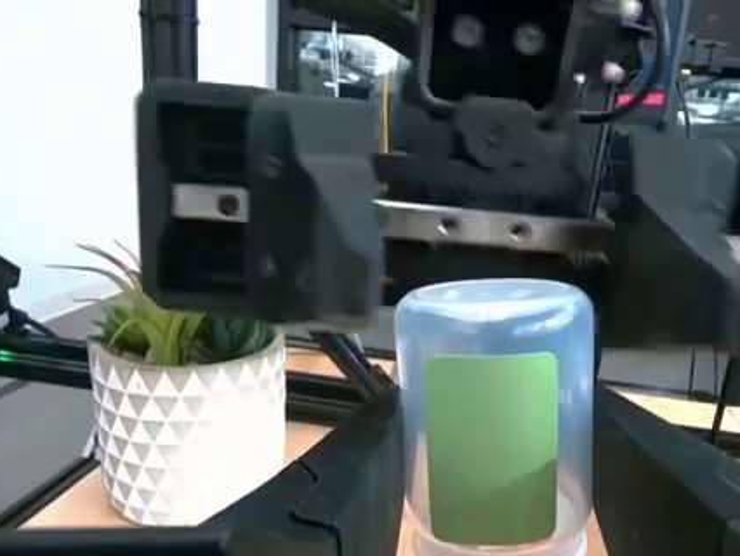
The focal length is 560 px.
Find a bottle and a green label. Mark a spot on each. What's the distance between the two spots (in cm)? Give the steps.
Bottle: pixel (494, 336), depth ≈ 9.0 cm
Green label: pixel (490, 400), depth ≈ 8.9 cm
Gap in the image plane ≈ 1.0 cm
Depth gap = 9.0 - 8.9 = 0.1 cm
Total distance = √(gap in the image plane² + depth gap²) = √(1.0² + 0.1²) = 1.0 cm
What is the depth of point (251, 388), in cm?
38.1
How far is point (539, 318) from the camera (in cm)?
9.1
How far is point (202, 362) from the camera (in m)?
0.372
